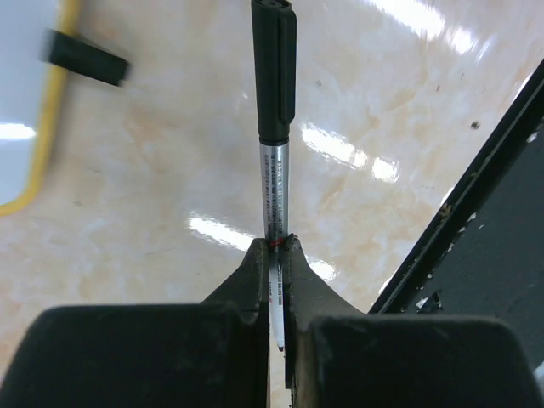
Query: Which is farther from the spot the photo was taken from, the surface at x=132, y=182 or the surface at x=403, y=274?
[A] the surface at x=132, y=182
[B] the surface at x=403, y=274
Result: [B] the surface at x=403, y=274
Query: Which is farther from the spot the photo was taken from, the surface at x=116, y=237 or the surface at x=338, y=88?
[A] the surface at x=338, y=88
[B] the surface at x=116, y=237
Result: [B] the surface at x=116, y=237
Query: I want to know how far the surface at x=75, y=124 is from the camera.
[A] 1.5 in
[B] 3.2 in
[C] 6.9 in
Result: [C] 6.9 in
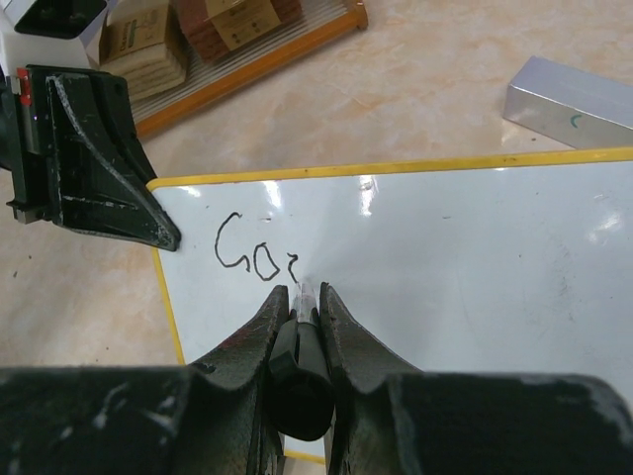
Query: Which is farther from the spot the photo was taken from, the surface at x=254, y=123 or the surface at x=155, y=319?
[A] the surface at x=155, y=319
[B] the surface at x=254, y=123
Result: [B] the surface at x=254, y=123
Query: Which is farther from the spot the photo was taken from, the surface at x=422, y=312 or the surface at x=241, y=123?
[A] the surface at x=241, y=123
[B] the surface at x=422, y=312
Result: [A] the surface at x=241, y=123
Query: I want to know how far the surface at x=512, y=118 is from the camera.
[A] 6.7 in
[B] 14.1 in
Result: [B] 14.1 in
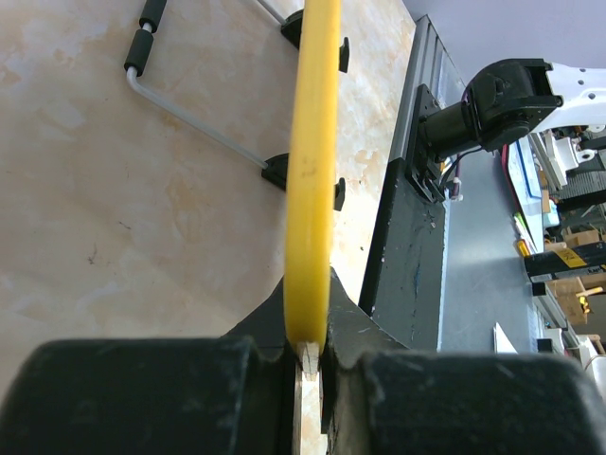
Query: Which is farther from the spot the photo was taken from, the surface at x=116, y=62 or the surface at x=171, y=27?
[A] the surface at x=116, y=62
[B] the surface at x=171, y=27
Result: [B] the surface at x=171, y=27
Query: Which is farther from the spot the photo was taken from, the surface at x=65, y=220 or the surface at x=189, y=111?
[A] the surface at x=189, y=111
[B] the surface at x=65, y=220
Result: [A] the surface at x=189, y=111
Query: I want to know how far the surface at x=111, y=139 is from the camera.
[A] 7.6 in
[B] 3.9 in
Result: [A] 7.6 in
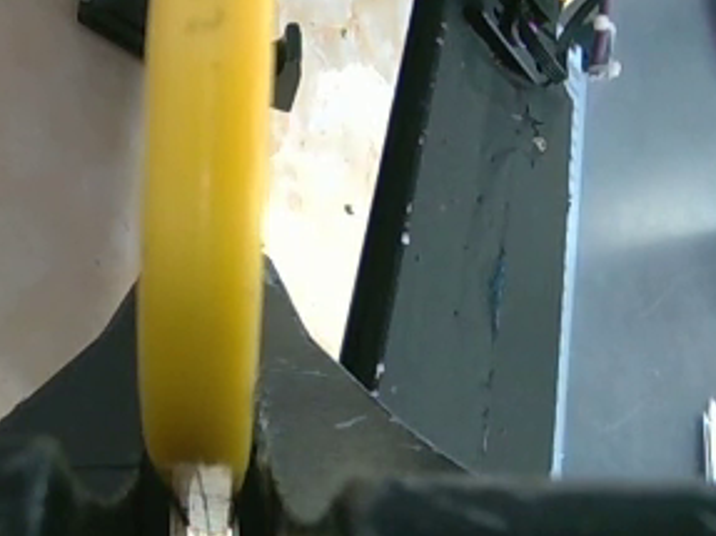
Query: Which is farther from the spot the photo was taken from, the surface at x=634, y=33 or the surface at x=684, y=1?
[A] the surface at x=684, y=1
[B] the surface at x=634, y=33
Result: [A] the surface at x=684, y=1
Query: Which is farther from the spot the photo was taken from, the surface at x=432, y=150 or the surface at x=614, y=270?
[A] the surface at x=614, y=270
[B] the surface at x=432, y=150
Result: [A] the surface at x=614, y=270
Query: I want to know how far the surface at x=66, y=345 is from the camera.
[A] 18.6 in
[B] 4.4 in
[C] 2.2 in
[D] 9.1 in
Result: [D] 9.1 in
